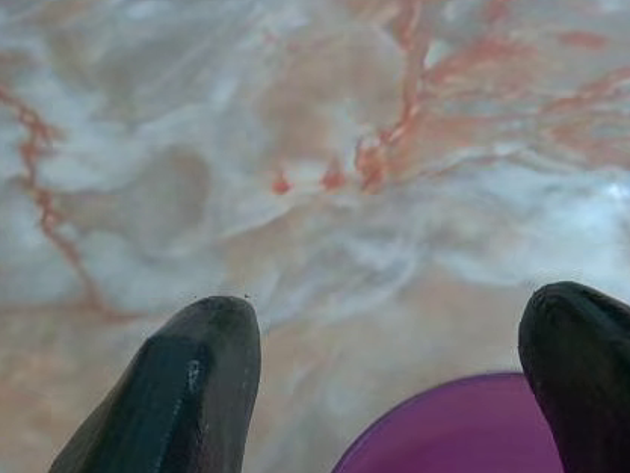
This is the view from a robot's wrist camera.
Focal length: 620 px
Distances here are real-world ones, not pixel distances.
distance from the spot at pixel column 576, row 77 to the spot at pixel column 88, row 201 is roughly 24.9 cm
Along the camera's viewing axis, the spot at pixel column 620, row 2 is 36.7 cm out.
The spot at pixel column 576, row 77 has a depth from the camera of 31.6 cm.
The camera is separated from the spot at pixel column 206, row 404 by 6.8 cm.
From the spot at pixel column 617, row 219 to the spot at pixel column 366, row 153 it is 11.3 cm.
